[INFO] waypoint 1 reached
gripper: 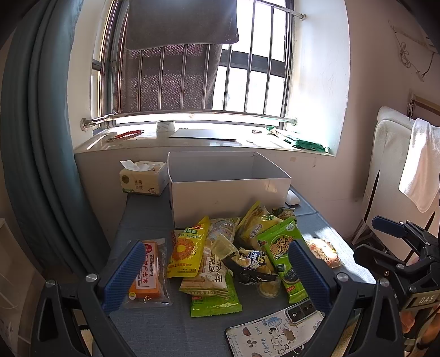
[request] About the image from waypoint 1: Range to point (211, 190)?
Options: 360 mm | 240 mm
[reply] 360 mm
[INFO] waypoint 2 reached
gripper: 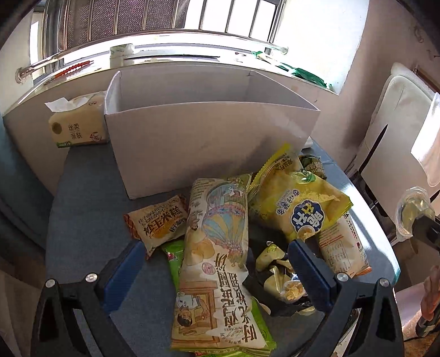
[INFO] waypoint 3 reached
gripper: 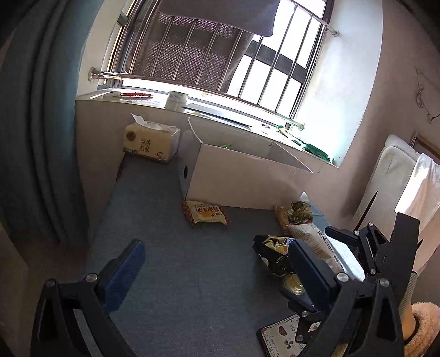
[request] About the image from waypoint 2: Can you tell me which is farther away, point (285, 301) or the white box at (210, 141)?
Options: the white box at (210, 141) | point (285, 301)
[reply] the white box at (210, 141)
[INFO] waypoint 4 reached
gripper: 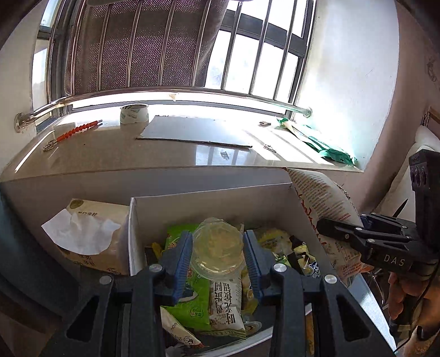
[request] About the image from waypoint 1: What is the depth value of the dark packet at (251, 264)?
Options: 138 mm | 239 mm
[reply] 239 mm
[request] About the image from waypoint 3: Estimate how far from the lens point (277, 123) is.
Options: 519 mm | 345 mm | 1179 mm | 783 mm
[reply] 1179 mm
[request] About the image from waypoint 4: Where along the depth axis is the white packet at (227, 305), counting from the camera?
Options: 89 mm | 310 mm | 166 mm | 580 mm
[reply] 166 mm
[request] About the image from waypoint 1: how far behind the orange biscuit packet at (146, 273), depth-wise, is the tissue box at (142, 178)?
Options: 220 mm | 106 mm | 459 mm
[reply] 220 mm
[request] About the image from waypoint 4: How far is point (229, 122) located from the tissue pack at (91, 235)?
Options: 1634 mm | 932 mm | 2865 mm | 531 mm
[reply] 531 mm
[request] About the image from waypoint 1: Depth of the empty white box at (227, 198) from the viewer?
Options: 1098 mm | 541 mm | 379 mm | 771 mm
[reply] 379 mm
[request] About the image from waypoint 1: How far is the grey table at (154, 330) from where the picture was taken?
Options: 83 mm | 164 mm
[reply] 164 mm
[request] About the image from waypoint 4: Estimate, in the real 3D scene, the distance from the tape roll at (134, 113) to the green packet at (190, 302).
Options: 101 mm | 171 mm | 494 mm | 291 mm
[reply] 494 mm
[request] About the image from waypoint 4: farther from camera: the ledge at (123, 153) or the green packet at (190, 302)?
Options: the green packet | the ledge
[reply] the ledge
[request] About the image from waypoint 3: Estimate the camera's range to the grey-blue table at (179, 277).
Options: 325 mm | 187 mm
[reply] 187 mm
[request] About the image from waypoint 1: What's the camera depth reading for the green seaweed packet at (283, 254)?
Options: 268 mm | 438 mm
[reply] 268 mm
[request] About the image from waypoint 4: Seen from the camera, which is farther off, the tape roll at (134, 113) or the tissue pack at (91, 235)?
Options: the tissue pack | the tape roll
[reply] the tape roll
